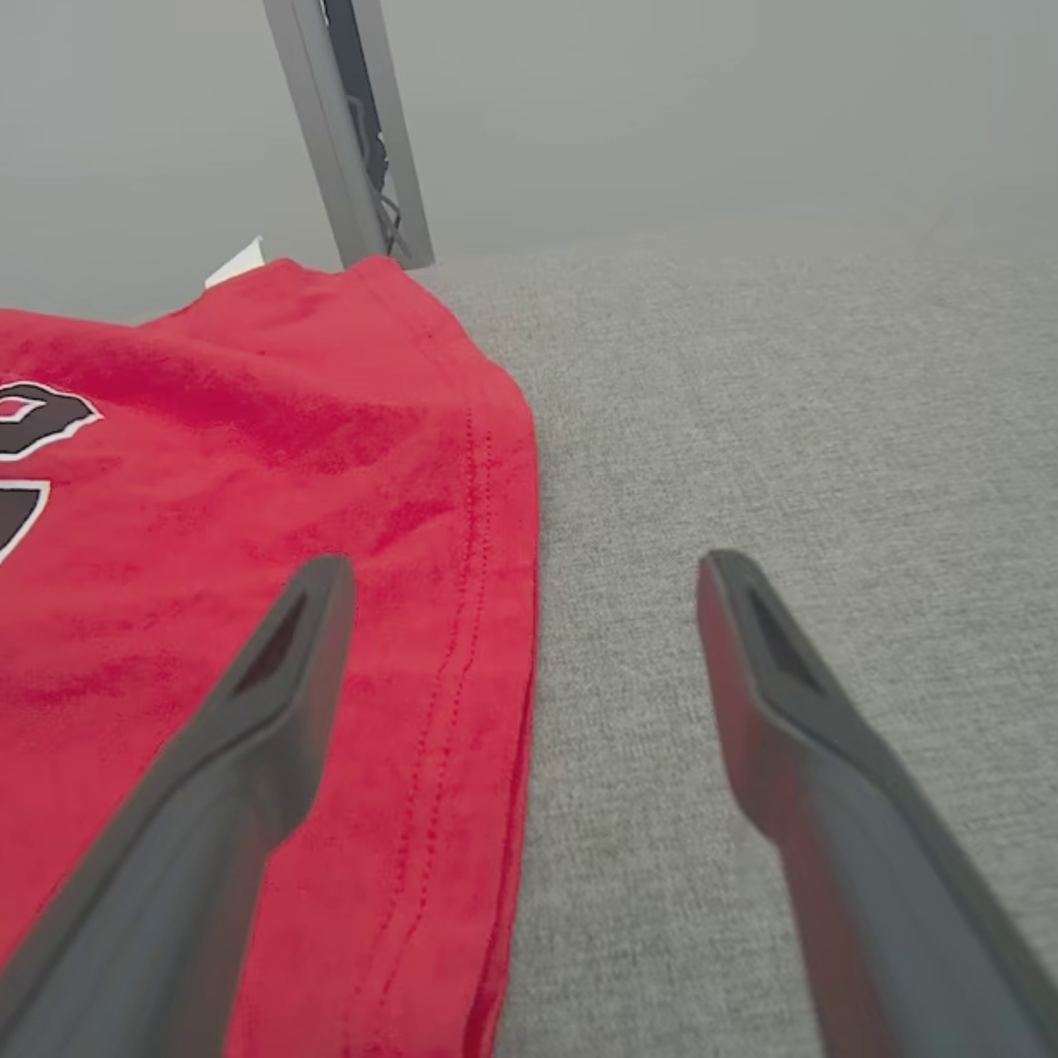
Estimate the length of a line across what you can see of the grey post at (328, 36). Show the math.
Physical size ≈ 7.4 cm
Edge pixels: (275, 50), (385, 22)
Size in pixels = √((385 − 275)² + (50 − 22)²) = 114 px
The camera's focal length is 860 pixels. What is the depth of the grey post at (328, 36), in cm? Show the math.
Distance from the camera = focal length × physical size ÷ size in pixels = 860 × 7.4 ÷ 114 = 55.8 cm
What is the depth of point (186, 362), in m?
0.26
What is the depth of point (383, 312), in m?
0.31
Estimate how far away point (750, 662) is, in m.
0.09
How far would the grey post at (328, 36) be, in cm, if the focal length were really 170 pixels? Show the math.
Distance from the camera = focal length × physical size ÷ size in pixels = 170 × 7.4 ÷ 114 = 11.0 cm
